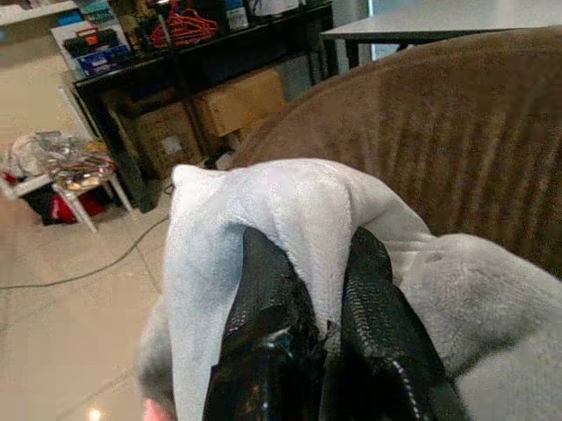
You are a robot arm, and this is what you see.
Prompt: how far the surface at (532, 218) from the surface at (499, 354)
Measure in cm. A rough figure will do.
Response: about 53 centimetres

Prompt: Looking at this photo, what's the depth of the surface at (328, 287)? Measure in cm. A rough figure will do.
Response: about 7 centimetres

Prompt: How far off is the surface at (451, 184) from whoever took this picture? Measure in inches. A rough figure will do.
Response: about 23 inches

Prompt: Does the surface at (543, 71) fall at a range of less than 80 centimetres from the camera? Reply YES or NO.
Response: YES

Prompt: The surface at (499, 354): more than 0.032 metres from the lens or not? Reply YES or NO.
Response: YES

